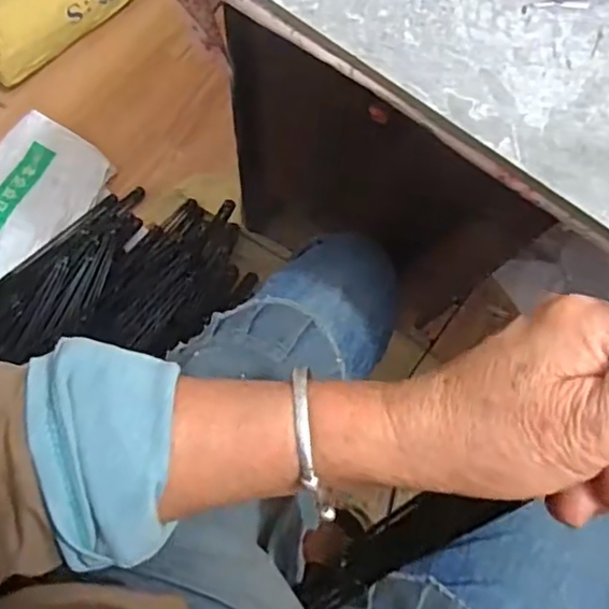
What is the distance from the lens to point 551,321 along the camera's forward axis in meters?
0.25

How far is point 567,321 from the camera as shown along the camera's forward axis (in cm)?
24.5

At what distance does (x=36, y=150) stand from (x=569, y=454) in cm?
114.5

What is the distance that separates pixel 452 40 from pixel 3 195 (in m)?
1.01

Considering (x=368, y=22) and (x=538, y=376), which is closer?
(x=538, y=376)

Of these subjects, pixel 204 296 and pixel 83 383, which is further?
pixel 204 296

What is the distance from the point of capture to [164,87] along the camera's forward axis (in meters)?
1.19

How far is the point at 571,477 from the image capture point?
0.784 ft

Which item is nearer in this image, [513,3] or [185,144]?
[513,3]

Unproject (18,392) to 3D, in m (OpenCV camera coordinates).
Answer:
(-0.121, 0.036, 0.272)

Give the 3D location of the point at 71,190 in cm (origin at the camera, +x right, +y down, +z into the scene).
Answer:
(-42.6, -20.7, 112.7)

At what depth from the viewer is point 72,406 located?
0.27 metres

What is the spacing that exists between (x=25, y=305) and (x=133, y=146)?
0.37 meters

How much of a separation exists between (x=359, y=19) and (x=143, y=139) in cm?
89.7

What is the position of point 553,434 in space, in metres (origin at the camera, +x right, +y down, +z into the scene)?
(0.082, 0.041, 0.236)

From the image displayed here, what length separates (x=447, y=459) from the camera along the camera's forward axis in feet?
0.82

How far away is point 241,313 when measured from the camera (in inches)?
22.34

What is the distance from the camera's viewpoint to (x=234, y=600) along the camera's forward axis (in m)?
0.39

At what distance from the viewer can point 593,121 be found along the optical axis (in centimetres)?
36.4

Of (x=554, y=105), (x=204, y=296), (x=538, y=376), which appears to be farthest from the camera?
(x=204, y=296)

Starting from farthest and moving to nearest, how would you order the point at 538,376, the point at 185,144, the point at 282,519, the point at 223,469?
the point at 185,144, the point at 282,519, the point at 223,469, the point at 538,376

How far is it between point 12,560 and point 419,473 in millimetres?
161

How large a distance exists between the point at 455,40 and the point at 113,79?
1074 mm
